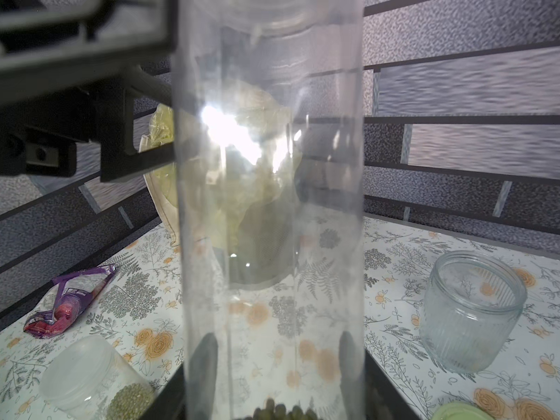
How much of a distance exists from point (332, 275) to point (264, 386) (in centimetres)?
3.2

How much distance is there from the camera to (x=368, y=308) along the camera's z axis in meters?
0.393

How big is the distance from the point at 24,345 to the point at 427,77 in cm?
89.3

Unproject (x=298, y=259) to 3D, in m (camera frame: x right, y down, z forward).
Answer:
(0.005, 0.012, 0.061)

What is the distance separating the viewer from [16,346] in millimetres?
447

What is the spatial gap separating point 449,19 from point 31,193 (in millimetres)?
862

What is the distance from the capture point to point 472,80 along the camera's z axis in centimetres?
39.4

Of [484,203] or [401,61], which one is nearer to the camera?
[401,61]

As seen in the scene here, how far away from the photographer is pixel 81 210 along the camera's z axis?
23.23 inches

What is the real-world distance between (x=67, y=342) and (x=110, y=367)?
0.932ft

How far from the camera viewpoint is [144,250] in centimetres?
62.3

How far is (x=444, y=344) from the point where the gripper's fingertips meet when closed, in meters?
0.290

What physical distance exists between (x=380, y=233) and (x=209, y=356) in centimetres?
52.5

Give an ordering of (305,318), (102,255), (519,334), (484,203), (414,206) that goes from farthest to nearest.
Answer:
(102,255) → (414,206) → (484,203) → (519,334) → (305,318)

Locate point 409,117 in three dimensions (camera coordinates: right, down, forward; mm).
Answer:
(256, -170, 472)

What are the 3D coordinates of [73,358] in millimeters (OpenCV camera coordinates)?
(-236, 158, 262)

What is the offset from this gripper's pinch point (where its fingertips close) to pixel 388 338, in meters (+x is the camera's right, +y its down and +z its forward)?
(0.162, 0.126, 0.255)

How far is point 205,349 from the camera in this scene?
6.1 centimetres

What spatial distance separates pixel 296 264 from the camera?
0.061 meters

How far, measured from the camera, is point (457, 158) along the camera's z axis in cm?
45.8

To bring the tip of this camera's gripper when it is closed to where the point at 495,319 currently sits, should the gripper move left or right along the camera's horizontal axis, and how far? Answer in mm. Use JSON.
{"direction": "right", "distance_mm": 211}

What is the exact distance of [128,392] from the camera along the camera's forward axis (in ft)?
0.926

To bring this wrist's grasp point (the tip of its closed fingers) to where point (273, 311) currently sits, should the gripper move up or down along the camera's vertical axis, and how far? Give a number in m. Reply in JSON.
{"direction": "up", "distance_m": 0.027}

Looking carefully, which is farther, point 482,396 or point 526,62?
point 526,62

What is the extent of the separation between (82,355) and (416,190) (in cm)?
62.6

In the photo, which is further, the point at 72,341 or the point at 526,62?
the point at 72,341

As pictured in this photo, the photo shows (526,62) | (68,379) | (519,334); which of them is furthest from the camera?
(526,62)
